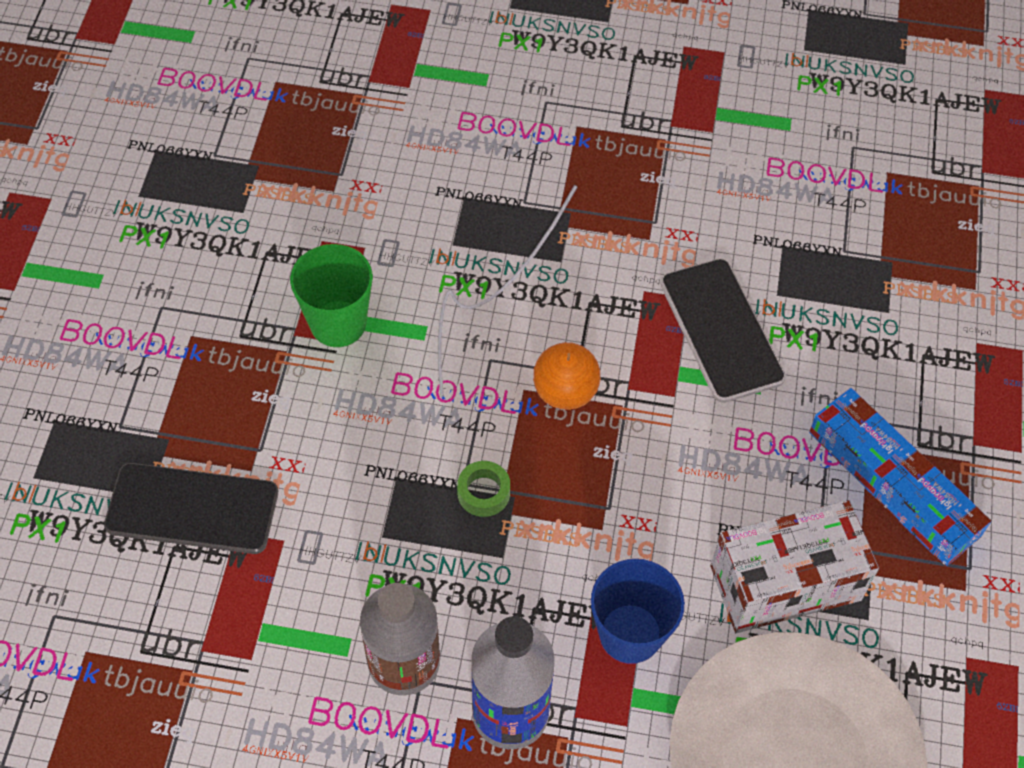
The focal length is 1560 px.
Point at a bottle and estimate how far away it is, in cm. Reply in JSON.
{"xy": [401, 638], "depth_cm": 129.2}
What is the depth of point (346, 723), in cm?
137.0
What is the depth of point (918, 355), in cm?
157.1
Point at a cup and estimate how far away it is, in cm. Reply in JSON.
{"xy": [333, 289], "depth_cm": 157.4}
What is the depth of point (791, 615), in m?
1.42
